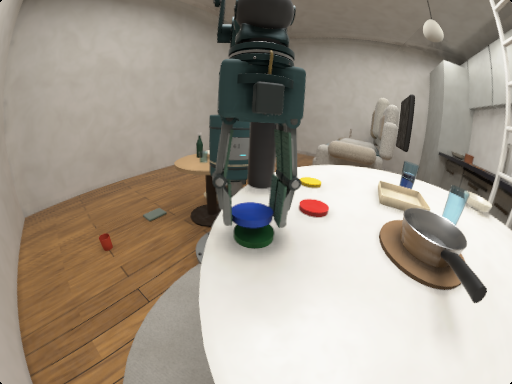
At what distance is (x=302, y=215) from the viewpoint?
0.404 m

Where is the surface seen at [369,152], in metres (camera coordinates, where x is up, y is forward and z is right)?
(0.470, 1.976, 1.350)

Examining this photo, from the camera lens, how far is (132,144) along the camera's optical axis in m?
2.615

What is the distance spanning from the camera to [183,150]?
11.786ft

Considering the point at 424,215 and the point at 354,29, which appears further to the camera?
the point at 354,29

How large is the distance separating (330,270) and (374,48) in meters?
5.395

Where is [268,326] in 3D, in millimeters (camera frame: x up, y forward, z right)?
(-144, 171, 13)

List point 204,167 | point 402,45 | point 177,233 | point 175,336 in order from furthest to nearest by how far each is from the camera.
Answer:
1. point 402,45
2. point 177,233
3. point 204,167
4. point 175,336

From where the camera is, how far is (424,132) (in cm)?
316.7

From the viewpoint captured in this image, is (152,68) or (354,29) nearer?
(152,68)

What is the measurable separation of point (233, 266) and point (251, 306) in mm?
72

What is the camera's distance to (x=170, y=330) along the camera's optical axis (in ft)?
2.328

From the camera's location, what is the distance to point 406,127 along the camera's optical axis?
1128mm

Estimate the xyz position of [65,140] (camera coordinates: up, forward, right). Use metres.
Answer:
(0.701, 1.618, -2.592)

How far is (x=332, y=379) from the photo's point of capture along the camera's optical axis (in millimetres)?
107

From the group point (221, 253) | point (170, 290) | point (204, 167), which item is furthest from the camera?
point (204, 167)

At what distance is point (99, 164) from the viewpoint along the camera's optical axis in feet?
7.200

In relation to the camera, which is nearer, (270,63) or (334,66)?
(270,63)

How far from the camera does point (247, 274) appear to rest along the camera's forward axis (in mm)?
244

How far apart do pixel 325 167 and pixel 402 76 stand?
4.674m

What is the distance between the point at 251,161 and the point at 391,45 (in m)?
5.324

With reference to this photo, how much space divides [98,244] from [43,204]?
163.6cm

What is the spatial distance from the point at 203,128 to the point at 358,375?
426.0 centimetres
